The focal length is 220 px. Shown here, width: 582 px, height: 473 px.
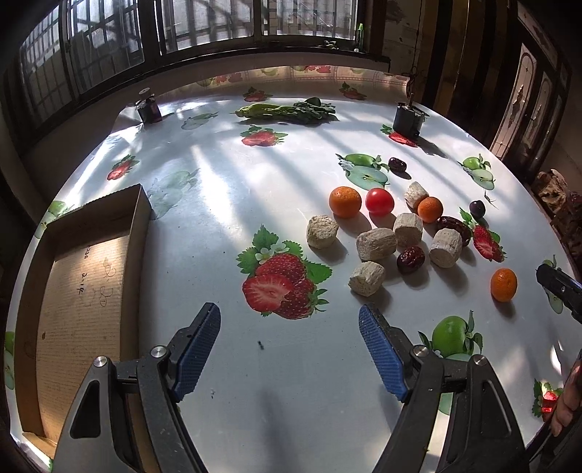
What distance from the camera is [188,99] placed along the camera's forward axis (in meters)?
0.48

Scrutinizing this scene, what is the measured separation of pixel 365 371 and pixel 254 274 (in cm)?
11.9

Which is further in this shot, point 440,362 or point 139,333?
point 139,333

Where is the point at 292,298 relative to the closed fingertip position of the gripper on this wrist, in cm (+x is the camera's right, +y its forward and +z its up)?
(0.2, 4.3, -0.7)

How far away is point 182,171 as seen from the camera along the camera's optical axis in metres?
0.28

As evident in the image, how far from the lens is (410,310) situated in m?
0.17

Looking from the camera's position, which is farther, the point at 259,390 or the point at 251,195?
the point at 251,195

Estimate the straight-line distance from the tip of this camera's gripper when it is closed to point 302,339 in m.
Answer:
0.04

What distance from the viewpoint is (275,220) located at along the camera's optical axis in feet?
0.73

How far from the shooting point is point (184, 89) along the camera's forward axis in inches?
18.60

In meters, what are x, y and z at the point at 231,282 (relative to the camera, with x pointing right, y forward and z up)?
(-0.049, 0.181, -0.031)

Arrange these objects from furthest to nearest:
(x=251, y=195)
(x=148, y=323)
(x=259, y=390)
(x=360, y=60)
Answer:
(x=360, y=60), (x=251, y=195), (x=148, y=323), (x=259, y=390)

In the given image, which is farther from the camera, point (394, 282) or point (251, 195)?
point (251, 195)

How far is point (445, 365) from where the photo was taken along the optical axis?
62 mm

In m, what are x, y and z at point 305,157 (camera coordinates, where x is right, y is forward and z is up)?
(0.021, 0.293, 0.122)

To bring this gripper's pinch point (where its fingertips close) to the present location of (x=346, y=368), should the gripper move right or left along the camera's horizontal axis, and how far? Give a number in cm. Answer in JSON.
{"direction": "right", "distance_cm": 4.1}

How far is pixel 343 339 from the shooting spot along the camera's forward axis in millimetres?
153

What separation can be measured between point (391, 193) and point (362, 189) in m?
0.04

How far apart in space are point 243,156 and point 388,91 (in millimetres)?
545

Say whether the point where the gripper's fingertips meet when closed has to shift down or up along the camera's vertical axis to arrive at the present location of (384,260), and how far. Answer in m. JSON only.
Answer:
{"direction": "up", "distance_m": 0.021}

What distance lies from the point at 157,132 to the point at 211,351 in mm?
476

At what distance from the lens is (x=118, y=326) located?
0.15 m

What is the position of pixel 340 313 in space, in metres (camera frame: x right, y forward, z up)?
(0.039, 0.166, -0.053)

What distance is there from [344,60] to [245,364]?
4.572ft

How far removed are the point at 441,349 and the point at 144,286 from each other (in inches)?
10.66

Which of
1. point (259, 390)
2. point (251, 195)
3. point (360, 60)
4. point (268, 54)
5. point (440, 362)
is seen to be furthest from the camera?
point (360, 60)

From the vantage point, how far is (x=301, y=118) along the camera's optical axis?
14.31 inches
